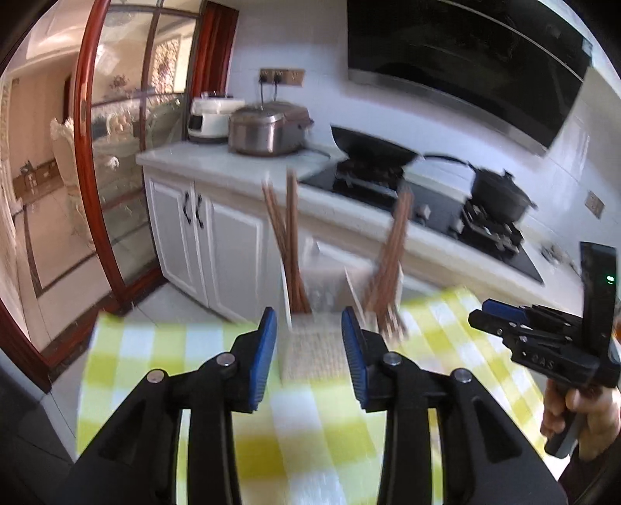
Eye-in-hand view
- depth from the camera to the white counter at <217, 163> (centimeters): 72
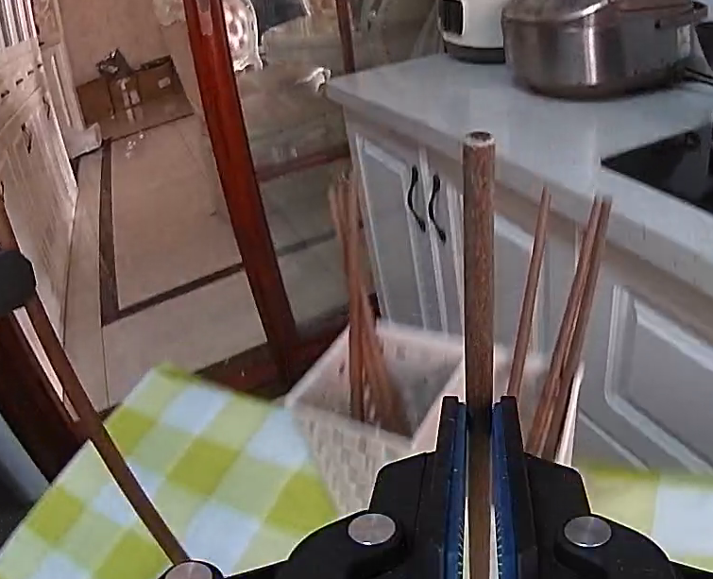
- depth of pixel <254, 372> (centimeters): 174
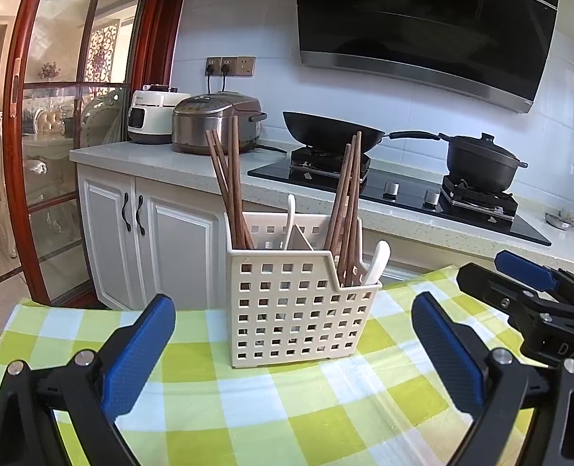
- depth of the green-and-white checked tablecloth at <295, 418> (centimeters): 23
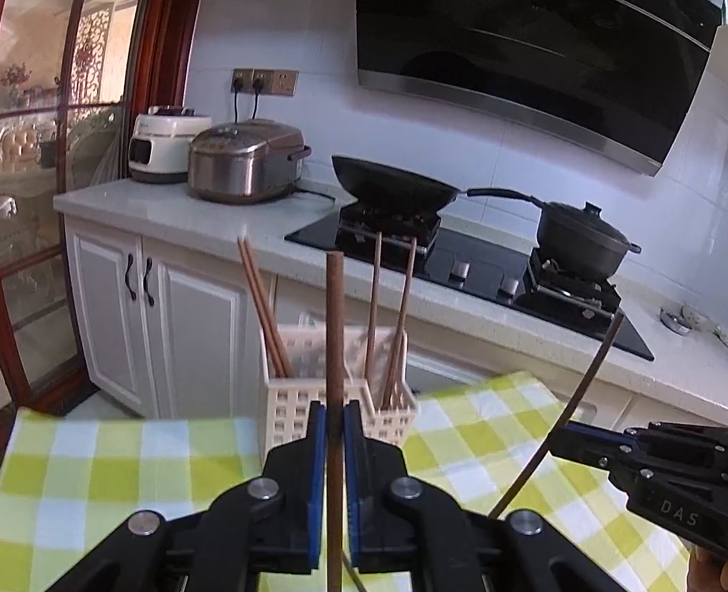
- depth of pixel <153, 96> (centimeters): 119
